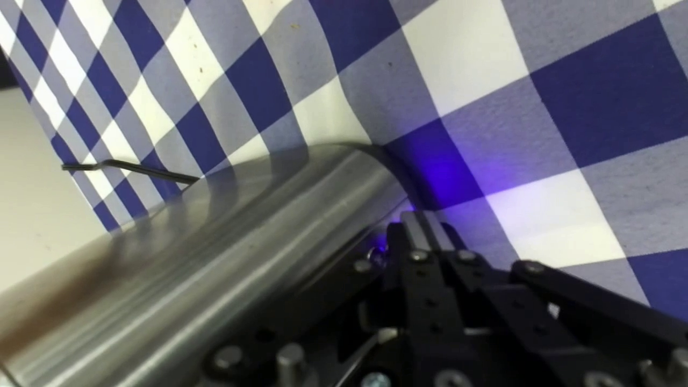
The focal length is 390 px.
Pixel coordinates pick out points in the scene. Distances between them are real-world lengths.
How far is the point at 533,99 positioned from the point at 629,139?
3.8 cm

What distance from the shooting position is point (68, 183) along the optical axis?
0.489 m

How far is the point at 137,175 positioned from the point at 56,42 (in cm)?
13.8

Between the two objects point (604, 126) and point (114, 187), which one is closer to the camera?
point (604, 126)

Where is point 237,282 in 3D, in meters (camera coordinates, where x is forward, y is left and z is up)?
(0.137, 0.037, -0.030)

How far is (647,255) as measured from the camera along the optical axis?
0.545 feet

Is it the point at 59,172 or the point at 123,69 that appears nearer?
the point at 123,69

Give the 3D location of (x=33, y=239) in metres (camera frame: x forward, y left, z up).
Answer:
(0.613, 0.484, -0.070)

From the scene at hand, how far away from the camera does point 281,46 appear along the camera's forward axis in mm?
225

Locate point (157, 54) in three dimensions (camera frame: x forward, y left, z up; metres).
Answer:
(0.288, 0.137, 0.103)

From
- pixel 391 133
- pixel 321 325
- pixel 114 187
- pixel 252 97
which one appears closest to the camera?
pixel 321 325

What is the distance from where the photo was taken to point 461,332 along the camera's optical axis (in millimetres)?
85

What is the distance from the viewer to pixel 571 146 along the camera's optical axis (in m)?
0.165

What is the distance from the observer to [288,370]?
0.085 meters

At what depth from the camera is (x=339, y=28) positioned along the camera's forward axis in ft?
0.657

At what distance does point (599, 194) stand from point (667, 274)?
43 mm

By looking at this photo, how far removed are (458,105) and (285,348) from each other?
0.460 feet

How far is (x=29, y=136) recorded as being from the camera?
1.606 ft

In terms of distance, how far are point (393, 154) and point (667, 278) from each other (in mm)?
132

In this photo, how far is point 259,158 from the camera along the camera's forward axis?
26.7 centimetres

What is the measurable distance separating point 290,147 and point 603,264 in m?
0.181

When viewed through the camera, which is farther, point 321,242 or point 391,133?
point 391,133

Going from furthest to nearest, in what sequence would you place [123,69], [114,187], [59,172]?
[59,172] → [114,187] → [123,69]
